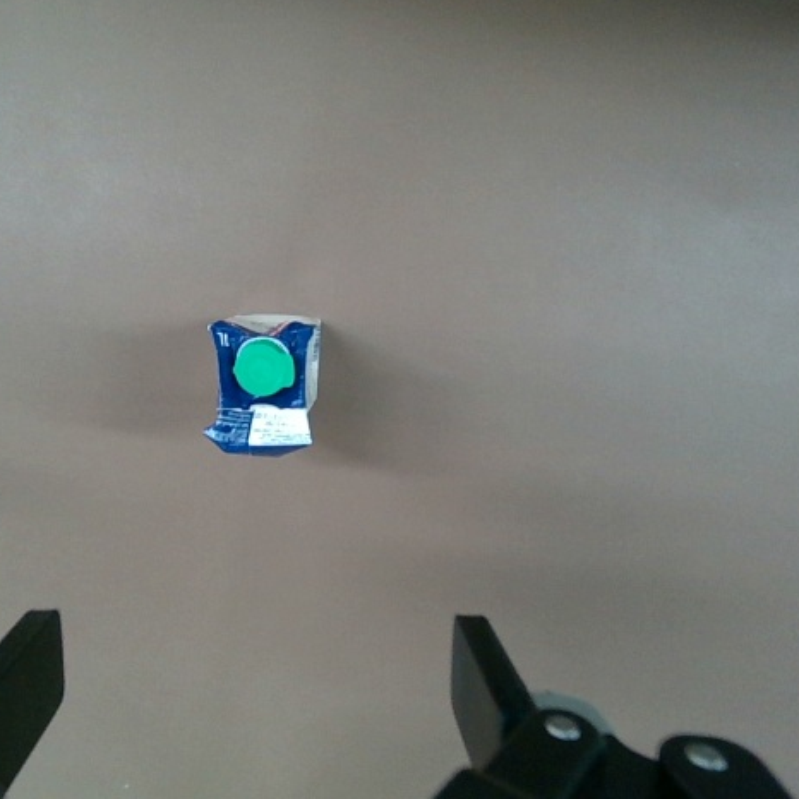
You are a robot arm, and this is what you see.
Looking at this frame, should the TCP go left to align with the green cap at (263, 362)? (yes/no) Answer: yes
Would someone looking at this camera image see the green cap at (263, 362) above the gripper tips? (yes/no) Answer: yes
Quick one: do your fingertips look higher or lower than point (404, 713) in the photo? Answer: higher
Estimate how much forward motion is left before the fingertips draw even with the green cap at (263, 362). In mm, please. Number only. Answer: 220
